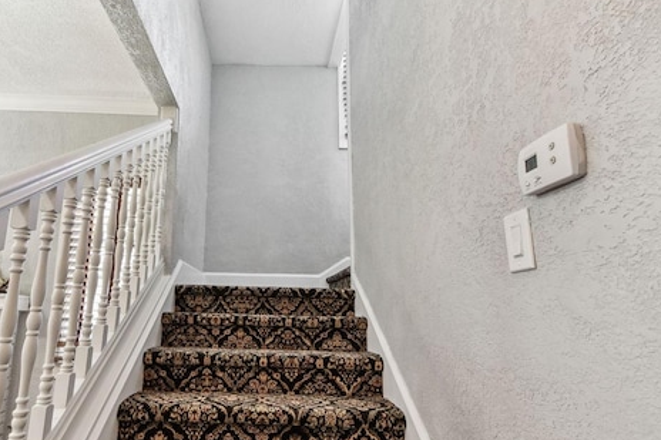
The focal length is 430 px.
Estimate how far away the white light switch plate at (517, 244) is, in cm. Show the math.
Endpoints: (515, 211), (523, 271)
Real size ≈ 12.2 cm
Size in pixels = sqrt((523 - 515)^2 + (271 - 211)^2) = 61 px
Distance from the camera = focal length * real size / size in pixels = 430 * 12.2 / 61 = 86.0 cm
